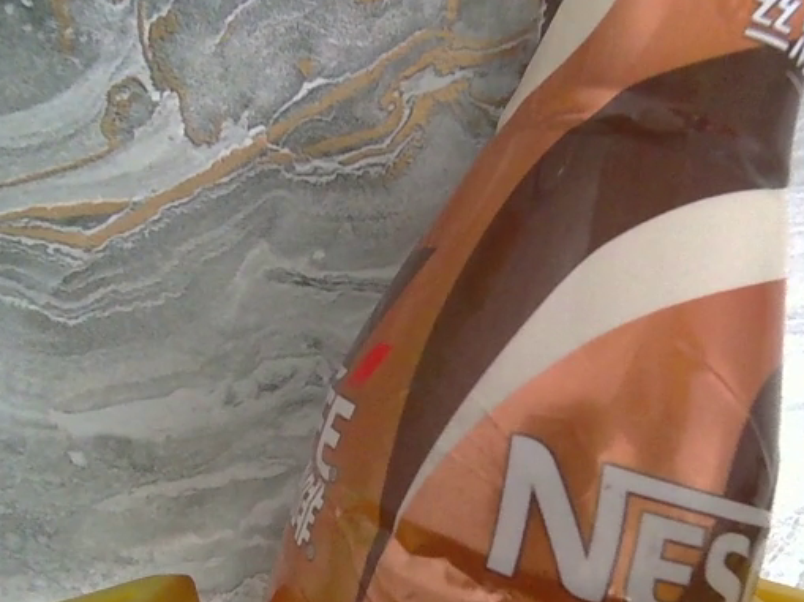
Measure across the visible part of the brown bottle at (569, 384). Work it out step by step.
Physical size ≈ 4.8 cm
Endpoints: (368, 321), (779, 451)
Apparent size = √((779 - 368)² + (451 - 321)²) = 431 px
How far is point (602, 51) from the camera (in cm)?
6.7
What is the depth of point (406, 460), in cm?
6.1
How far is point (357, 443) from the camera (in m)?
0.07
